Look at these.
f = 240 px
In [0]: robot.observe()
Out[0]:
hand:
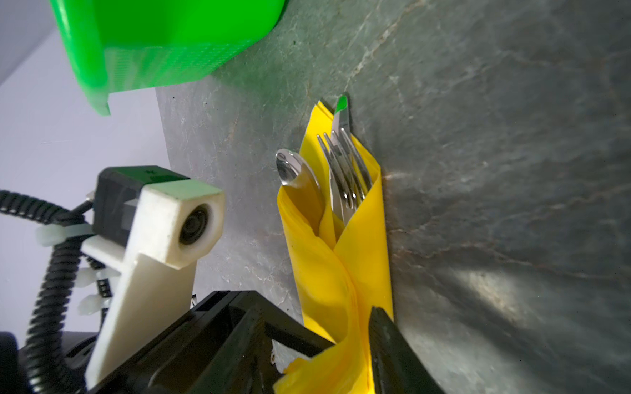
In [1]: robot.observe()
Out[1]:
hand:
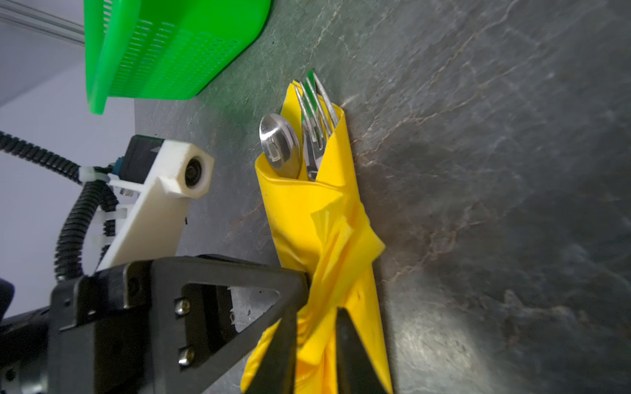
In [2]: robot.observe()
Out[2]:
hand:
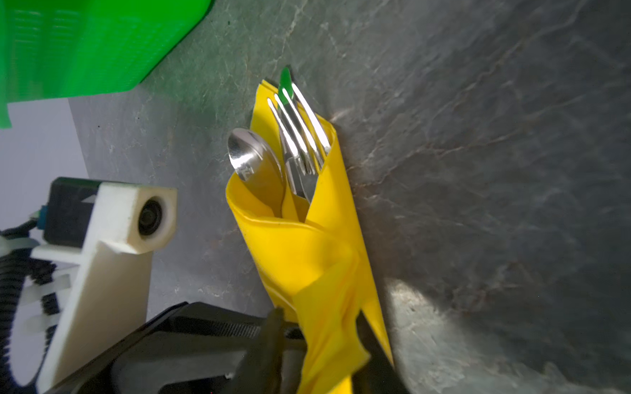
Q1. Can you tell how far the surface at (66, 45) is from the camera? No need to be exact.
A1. 0.13m or so.

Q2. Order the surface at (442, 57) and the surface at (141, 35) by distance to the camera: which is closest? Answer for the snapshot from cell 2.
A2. That's the surface at (442, 57).

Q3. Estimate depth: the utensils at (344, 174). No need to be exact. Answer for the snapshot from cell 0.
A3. 0.12m, roughly.

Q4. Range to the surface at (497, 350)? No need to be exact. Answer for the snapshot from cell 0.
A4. Its depth is about 0.09m.

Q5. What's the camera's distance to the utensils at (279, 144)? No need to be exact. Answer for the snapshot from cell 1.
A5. About 0.16m.

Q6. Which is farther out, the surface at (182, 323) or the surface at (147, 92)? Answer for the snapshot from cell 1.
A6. It's the surface at (147, 92).

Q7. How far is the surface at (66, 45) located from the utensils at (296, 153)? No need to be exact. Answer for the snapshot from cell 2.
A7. About 0.14m.

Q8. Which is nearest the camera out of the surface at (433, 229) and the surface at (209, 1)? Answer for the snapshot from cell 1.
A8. The surface at (433, 229).

